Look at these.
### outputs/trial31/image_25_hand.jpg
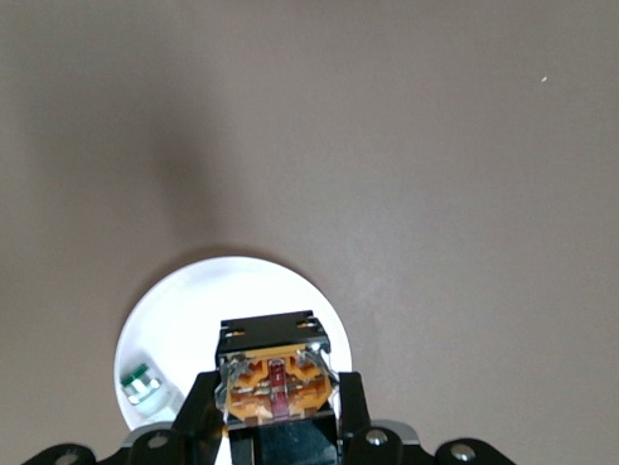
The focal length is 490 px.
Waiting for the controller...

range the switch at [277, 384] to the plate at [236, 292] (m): 0.25
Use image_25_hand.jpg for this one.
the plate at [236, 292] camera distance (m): 0.39
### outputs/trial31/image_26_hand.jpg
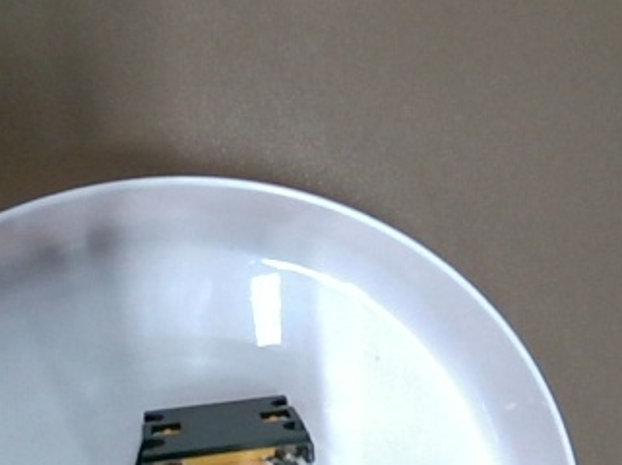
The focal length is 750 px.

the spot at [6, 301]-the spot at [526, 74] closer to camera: spot at [6, 301]
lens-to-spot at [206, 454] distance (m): 0.14
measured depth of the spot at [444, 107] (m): 0.18
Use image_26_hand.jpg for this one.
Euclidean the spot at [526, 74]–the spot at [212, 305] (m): 0.09
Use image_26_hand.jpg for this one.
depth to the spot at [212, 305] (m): 0.16
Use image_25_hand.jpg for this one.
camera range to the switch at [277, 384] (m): 0.14
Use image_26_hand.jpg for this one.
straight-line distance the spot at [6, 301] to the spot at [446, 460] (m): 0.11
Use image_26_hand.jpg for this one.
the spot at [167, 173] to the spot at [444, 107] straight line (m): 0.07
